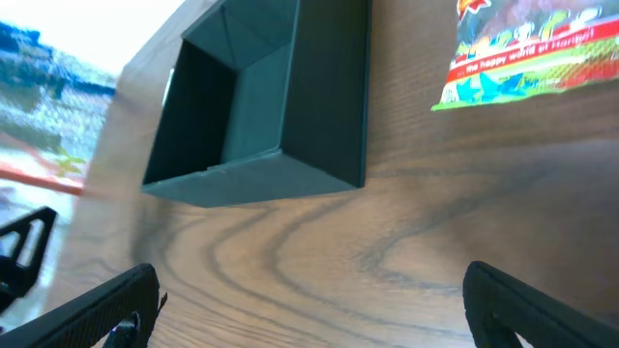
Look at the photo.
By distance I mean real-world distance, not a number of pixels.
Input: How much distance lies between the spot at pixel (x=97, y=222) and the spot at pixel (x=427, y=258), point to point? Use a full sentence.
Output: Between the spot at pixel (x=97, y=222) and the spot at pixel (x=427, y=258), the distance is 68.9 cm.
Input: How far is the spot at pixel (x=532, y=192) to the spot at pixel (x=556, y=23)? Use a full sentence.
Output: The spot at pixel (x=532, y=192) and the spot at pixel (x=556, y=23) are 8.1 cm apart.
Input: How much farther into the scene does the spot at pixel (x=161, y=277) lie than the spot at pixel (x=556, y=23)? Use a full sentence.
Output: Along the depth axis, the spot at pixel (x=161, y=277) lies beyond the spot at pixel (x=556, y=23) by 23.7 cm.
